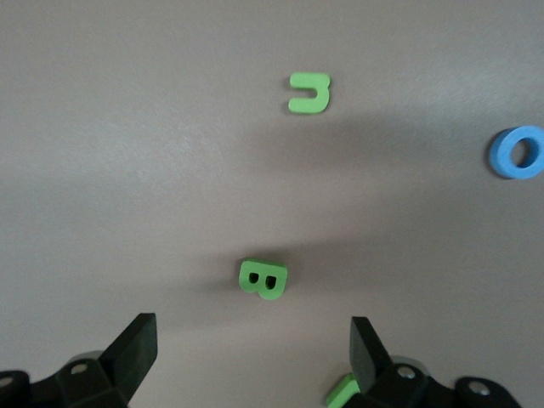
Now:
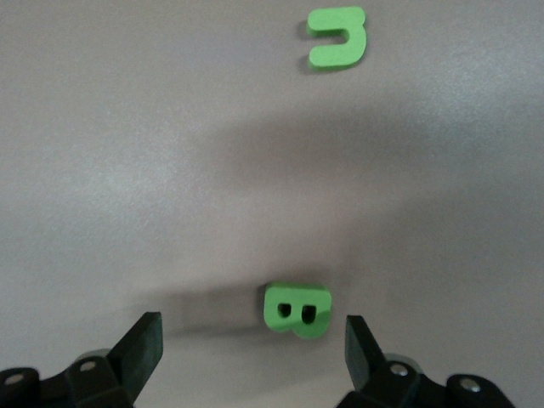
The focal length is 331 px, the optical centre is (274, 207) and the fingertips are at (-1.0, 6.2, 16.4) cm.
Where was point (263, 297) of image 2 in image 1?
[239, 267]
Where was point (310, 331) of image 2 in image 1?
[270, 294]
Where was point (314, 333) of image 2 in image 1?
[273, 296]
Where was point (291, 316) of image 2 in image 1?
[258, 282]
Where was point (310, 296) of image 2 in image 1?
[273, 270]
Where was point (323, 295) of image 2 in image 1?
[282, 270]
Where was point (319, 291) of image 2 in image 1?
[279, 267]
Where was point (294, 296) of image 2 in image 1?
[261, 268]
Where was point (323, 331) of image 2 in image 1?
[279, 295]
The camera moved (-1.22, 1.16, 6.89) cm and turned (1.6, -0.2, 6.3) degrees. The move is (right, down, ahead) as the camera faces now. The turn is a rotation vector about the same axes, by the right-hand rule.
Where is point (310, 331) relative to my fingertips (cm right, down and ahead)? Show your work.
In image 1: (270, 294)
Lens distortion: small
Without the rotation = (270, 294) rotated by (-1.6, 0.2, -6.3) degrees = (281, 304)
Shift in x = 281 - 310 = -29 px
Pixels from centre = 281 - 274 = 7 px
Depth = (focal length * move right - pixels from centre * move ahead) / shift = (331 * (-1.22) - 7 * 6.89) / (-29) = (-403.82 - 48.23) / (-29) = -452.05 / (-29) = 15.6 cm
Right of the camera = (x - centre x) * depth / focal length = (310 - 274) * 15.6 / 331 = 1.7 cm
Down from the camera = (y - centre y) * depth / focal length = (331 - 207) * 15.6 / 331 = 5.8 cm
Offset = (right, down, depth) - fingertips = (1.7, 5.8, 15.6) - (-1.0, 6.2, 16.4) = (2.7, -0.4, -0.8) cm
Would the fingertips close on that exact spot? maybe
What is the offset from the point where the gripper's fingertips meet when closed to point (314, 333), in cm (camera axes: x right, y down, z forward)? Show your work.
In image 1: (273, 296)
Lens distortion: small
Without the rotation = (273, 296) rotated by (-1.6, 0.2, -6.3) degrees = (285, 305)
Shift in x = 285 - 314 = -29 px
Pixels from centre = 285 - 274 = 11 px
Depth = (focal length * move right - pixels from centre * move ahead) / shift = (331 * (-1.22) - 11 * 6.89) / (-29) = (-403.82 - 75.79) / (-29) = -479.61 / (-29) = 16.5 cm
Right of the camera = (x - centre x) * depth / focal length = (314 - 274) * 16.5 / 331 = 2.0 cm
Down from the camera = (y - centre y) * depth / focal length = (333 - 207) * 16.5 / 331 = 6.3 cm
Offset = (right, down, depth) - fingertips = (2.0, 6.3, 16.5) - (-1.0, 6.2, 16.4) = (3.0, 0.1, 0.1) cm
Would the fingertips close on that exact spot? maybe
